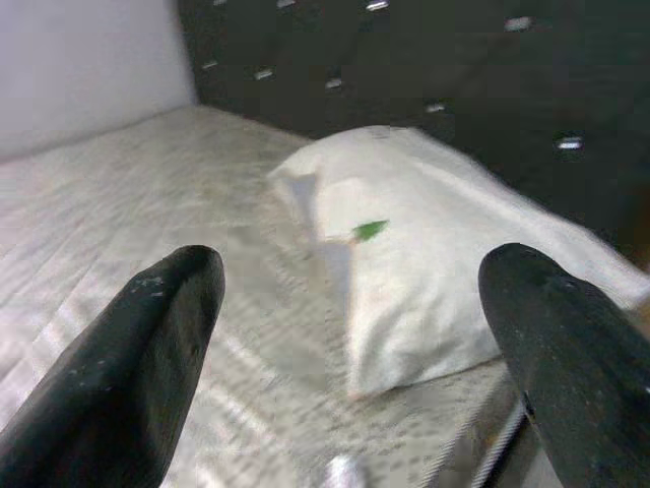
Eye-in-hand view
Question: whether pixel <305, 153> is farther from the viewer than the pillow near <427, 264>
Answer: Yes.

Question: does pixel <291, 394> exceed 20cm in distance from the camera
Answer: Yes.

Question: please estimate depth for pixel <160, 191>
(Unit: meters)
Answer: 0.954m from the camera.

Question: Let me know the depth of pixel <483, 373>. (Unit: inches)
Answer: About 20.6in.

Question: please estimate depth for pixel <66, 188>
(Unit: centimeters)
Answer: It's roughly 98.9cm from the lens.

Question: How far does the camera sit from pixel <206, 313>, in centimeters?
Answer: Roughly 9.2cm.

